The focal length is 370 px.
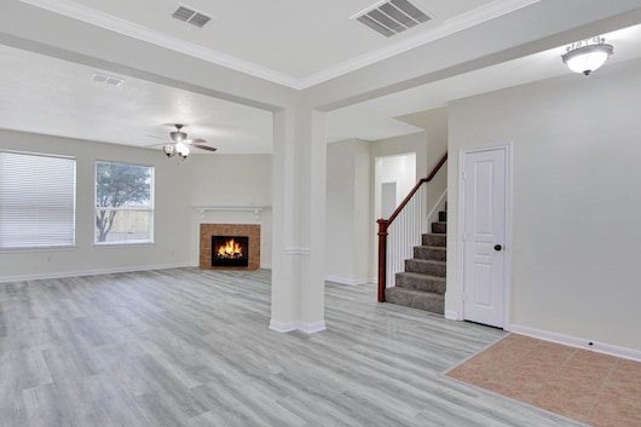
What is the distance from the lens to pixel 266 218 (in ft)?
30.6

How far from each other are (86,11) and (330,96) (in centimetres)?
226

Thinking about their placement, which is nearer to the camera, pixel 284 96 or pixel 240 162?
pixel 284 96

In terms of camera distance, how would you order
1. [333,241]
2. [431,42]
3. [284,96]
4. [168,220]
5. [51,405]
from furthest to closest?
1. [168,220]
2. [333,241]
3. [284,96]
4. [431,42]
5. [51,405]

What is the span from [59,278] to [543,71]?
8.64 metres

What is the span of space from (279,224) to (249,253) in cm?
521

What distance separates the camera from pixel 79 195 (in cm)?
750

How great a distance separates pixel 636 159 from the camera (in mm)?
3614

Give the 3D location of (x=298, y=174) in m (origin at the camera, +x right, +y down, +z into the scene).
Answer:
(-0.27, -0.46, 4.30)

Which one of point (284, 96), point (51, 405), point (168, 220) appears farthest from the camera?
point (168, 220)

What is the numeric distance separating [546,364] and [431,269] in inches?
94.1

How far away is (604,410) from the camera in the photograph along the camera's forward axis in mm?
2643

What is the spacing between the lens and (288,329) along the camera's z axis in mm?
4191

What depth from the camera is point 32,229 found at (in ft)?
22.9

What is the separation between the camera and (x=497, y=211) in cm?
451

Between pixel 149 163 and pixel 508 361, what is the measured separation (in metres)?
8.04

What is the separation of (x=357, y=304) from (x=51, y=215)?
20.8 ft

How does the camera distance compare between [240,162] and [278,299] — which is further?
[240,162]

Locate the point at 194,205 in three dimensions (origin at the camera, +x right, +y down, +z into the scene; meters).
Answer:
(-3.23, -0.22, 9.22)

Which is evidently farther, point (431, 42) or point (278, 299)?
point (278, 299)

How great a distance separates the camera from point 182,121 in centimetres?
600

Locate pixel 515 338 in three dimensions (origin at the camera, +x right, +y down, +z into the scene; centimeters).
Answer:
(218, 139, 417)

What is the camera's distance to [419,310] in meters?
5.29
